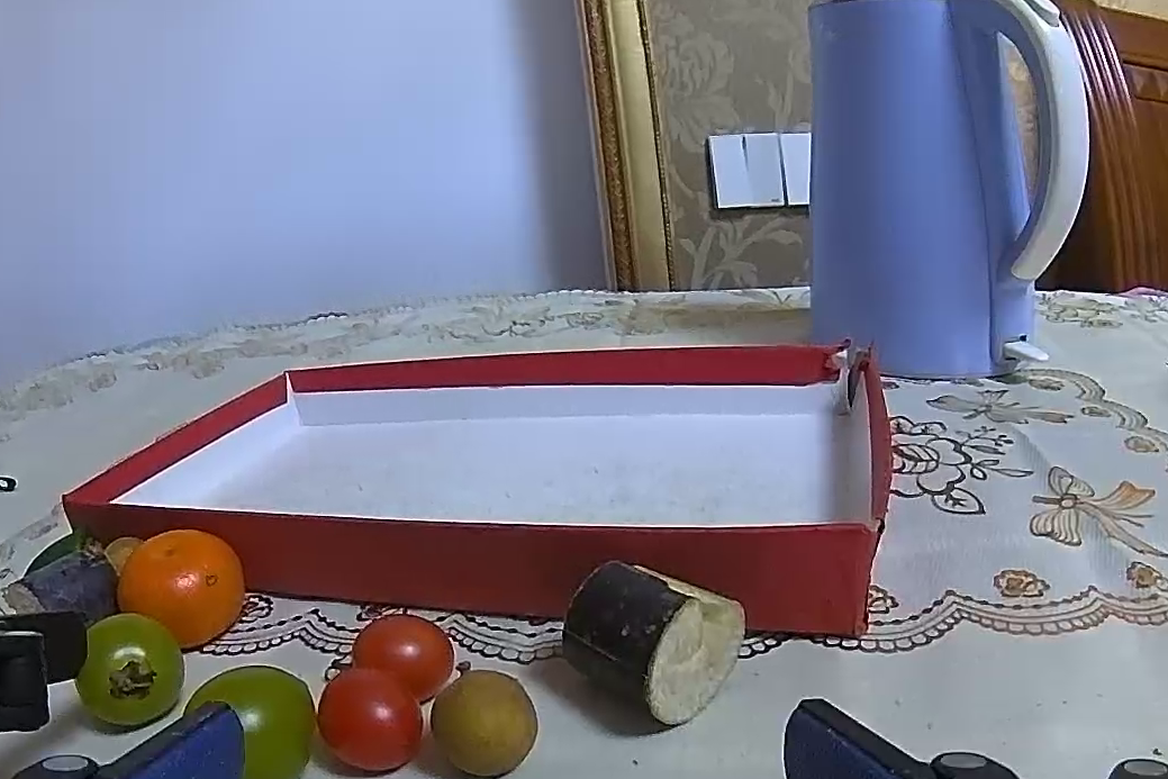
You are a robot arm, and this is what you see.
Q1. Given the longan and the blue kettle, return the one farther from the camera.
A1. the blue kettle

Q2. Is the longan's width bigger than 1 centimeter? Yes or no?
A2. yes

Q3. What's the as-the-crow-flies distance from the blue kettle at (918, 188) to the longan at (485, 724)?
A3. 38.6 centimeters

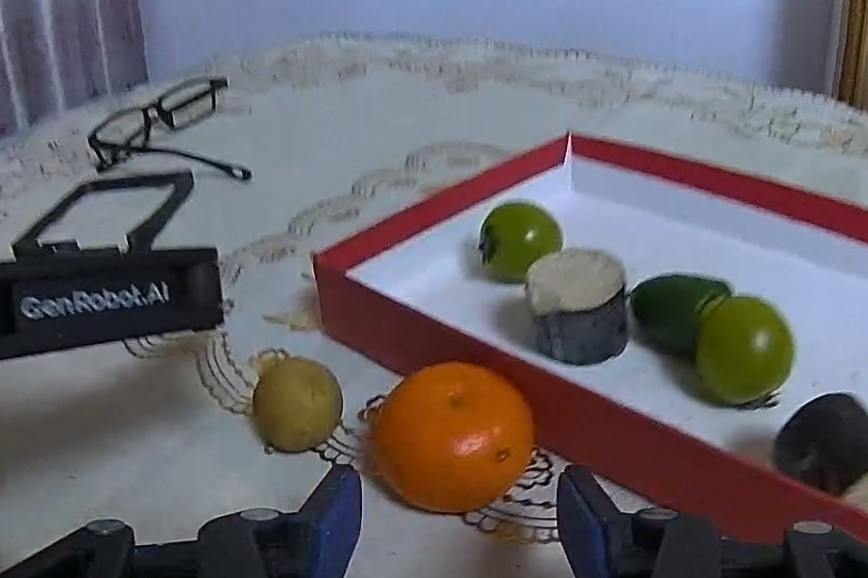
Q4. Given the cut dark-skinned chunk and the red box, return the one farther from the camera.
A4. the cut dark-skinned chunk

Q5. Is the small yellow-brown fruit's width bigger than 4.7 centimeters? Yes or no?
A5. no

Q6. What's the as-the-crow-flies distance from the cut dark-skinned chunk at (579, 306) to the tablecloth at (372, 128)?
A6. 31.4 centimeters

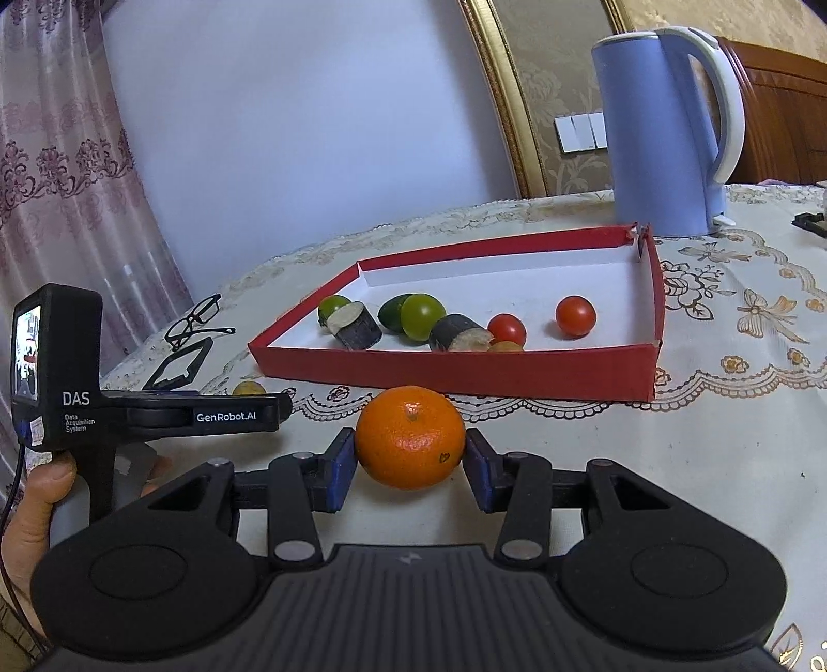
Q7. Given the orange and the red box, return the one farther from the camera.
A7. the red box

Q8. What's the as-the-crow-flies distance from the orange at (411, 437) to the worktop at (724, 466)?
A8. 13.9 centimeters

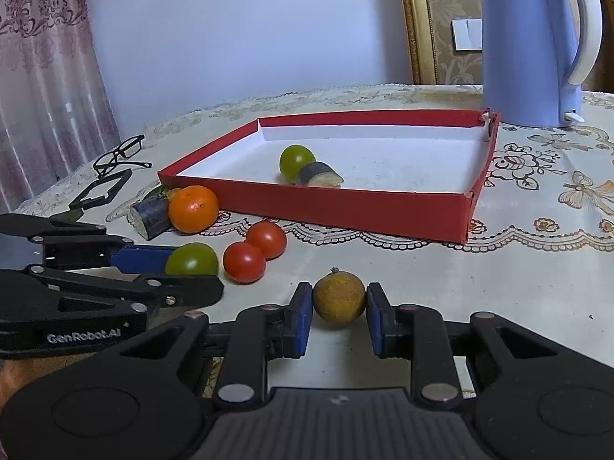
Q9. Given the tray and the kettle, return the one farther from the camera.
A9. the kettle

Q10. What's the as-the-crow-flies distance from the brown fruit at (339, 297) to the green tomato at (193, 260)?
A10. 10.8 centimeters

